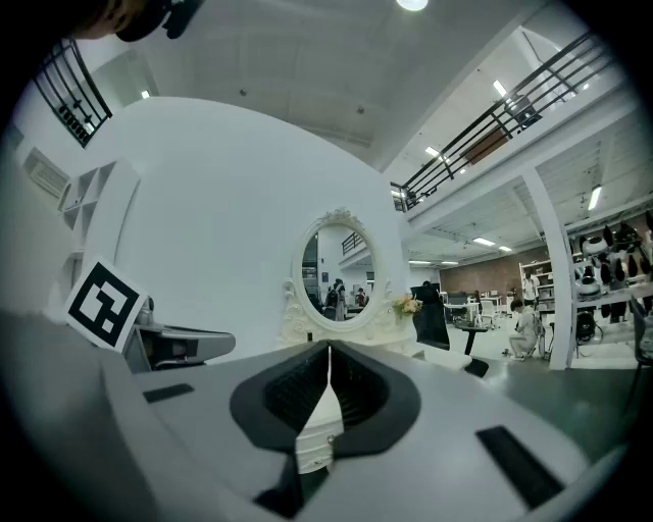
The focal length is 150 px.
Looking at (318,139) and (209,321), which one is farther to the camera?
(318,139)

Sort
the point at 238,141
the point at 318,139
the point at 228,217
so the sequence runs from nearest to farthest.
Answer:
the point at 228,217 < the point at 238,141 < the point at 318,139

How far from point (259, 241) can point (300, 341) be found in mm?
537

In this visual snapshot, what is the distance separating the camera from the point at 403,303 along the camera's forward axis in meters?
0.873

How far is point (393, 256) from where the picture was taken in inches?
39.01

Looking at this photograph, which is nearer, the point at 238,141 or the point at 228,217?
the point at 228,217

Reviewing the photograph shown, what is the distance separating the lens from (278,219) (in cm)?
79.0

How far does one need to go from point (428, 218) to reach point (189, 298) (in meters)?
3.487

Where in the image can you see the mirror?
[336,270]

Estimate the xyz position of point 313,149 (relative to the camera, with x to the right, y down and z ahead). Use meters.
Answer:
(-0.115, -0.849, 0.991)

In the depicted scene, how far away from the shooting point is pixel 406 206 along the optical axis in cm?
332.8

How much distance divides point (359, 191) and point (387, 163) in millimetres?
4178

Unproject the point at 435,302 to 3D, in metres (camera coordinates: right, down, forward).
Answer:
(1.079, 0.396, 1.369)

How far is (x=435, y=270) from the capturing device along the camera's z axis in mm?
5319

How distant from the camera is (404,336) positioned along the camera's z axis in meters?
0.760

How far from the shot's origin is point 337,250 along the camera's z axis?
2.978ft

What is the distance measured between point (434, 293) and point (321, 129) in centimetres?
462.3

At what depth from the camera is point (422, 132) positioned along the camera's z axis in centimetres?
295.8
